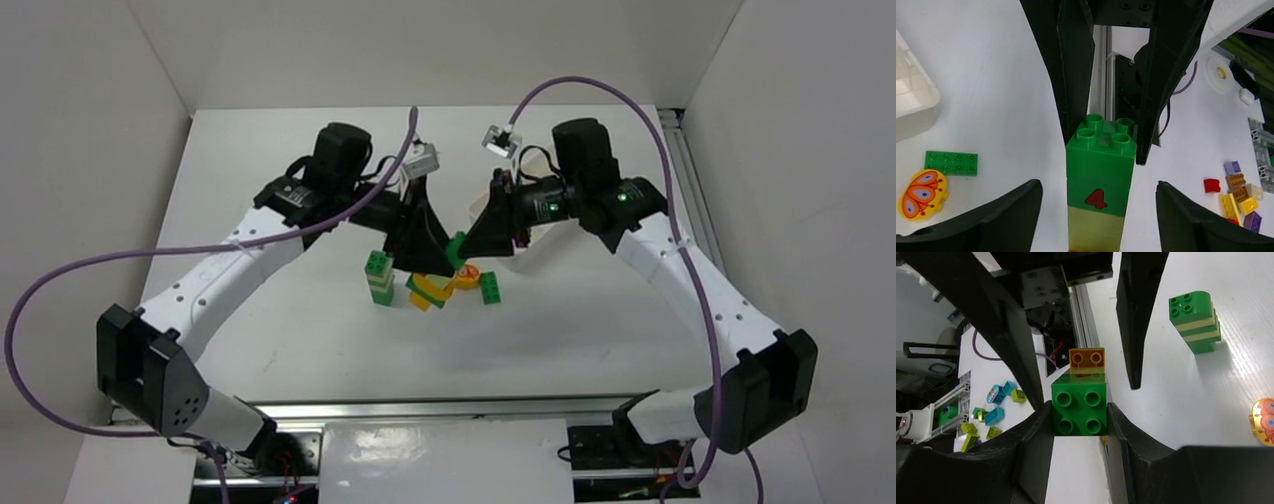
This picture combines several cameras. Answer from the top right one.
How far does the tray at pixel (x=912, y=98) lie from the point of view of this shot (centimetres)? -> That's 35.0 centimetres.
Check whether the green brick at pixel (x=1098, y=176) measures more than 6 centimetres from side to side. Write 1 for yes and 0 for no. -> 0
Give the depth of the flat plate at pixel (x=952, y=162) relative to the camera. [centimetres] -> About 34.8 centimetres.
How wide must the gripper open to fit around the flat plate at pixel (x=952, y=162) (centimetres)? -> 3.2 centimetres
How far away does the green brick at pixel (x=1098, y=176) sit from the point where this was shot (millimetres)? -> About 123 millimetres.
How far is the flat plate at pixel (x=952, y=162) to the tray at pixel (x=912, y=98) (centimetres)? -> That's roughly 10.6 centimetres.
